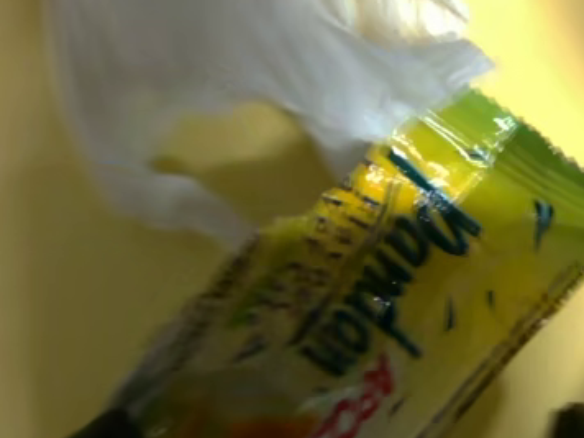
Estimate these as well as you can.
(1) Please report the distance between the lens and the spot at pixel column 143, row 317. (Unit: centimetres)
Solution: 12.7
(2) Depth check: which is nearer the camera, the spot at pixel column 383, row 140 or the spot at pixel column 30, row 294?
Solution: spot at pixel column 383, row 140
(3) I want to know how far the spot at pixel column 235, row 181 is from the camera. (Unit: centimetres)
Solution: 12.5
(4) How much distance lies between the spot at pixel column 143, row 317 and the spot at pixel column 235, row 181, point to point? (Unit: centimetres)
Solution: 3.8
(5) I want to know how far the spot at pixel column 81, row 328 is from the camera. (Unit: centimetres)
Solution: 12.9
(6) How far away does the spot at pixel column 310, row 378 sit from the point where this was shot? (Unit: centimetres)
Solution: 9.8
